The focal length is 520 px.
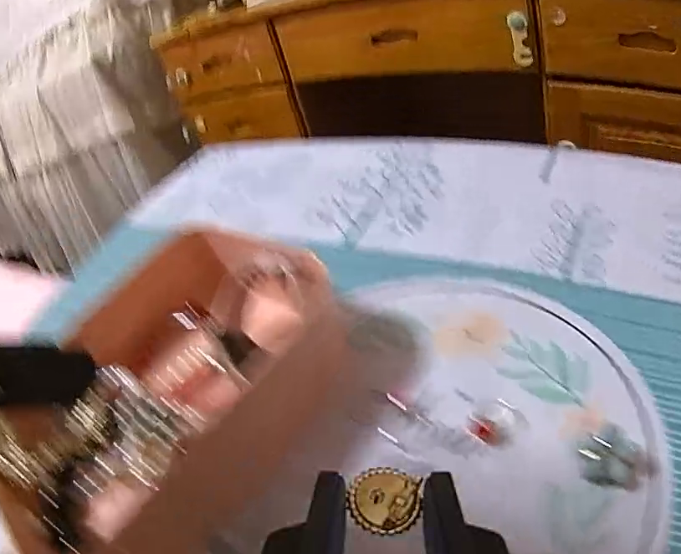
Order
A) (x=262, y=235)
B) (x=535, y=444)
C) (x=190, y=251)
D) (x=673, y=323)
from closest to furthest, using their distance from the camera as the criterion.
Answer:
(x=535, y=444), (x=673, y=323), (x=190, y=251), (x=262, y=235)

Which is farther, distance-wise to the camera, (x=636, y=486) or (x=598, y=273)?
(x=598, y=273)

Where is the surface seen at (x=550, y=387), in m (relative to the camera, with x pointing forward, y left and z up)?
(0.191, -0.085, -0.043)

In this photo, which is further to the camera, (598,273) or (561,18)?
(561,18)

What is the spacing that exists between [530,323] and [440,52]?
71.0 cm

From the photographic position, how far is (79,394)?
0.138 metres

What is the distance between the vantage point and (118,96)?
1.137 metres

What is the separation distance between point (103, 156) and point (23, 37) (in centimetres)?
60.3

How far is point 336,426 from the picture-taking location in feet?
0.680

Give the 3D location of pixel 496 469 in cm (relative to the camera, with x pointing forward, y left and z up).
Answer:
(17.1, -5.7, -7.0)

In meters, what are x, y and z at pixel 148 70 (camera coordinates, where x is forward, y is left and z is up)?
(1.166, 0.488, 0.534)

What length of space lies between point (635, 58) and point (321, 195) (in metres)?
0.594

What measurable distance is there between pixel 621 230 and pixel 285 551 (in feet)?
0.807

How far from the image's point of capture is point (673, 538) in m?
0.128

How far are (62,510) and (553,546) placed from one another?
211mm

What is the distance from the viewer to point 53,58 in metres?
1.187

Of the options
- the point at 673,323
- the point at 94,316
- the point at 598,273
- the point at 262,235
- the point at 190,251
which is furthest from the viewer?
the point at 262,235

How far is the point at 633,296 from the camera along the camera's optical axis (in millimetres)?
215

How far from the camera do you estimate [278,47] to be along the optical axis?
945 millimetres

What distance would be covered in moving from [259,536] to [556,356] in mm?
143

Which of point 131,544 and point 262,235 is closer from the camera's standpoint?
point 131,544

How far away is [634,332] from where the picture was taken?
198mm

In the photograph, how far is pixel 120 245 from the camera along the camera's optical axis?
0.405 meters
